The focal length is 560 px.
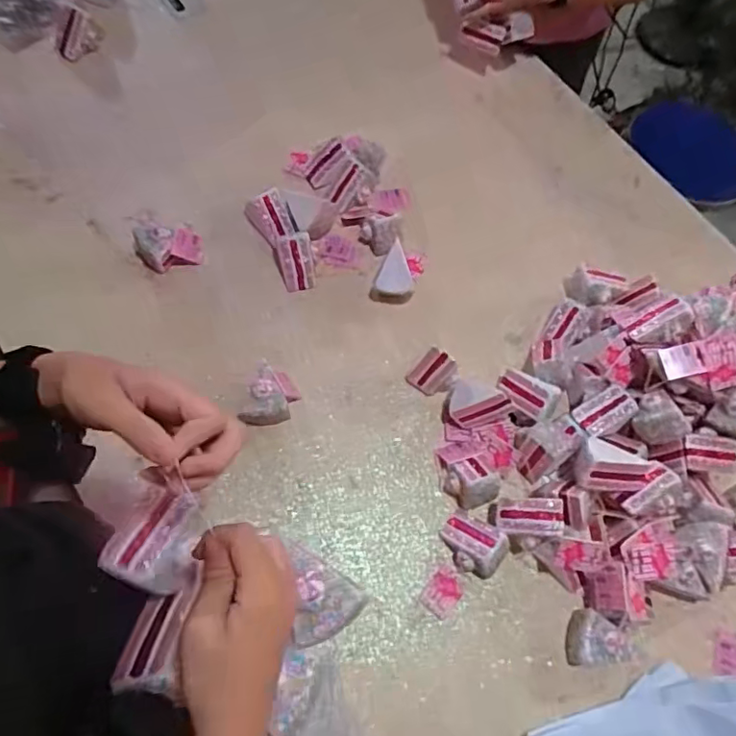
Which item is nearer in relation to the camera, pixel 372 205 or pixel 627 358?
pixel 627 358

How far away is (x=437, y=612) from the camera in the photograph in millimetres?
732

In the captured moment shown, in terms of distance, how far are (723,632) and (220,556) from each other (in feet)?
2.51

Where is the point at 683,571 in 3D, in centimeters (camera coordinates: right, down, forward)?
(41.7, 26.8, 73.5)

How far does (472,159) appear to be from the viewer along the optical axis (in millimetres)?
1123

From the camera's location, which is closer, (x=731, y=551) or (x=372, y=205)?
(x=731, y=551)

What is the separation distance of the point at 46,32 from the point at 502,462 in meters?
1.14

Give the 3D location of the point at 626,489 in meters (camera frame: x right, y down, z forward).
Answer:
(0.348, 0.163, 0.749)

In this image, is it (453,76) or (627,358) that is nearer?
(627,358)

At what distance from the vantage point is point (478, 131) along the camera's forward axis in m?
1.10

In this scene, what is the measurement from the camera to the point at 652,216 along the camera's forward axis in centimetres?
100.3

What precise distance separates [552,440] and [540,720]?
13.66 inches

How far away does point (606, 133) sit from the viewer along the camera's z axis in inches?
43.26

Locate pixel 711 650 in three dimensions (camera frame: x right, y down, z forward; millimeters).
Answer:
(464, 382, 752)

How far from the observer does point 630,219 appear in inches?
39.44

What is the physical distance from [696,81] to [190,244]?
214.3 cm

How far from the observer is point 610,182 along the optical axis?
3.358 feet

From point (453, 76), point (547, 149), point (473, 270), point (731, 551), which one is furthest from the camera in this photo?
point (453, 76)

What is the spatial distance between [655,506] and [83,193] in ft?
3.37

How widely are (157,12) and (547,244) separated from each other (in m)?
0.95

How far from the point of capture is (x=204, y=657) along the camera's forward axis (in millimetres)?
316

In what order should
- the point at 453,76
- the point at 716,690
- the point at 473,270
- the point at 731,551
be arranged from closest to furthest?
the point at 716,690 < the point at 731,551 < the point at 473,270 < the point at 453,76

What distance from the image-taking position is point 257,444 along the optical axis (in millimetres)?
800
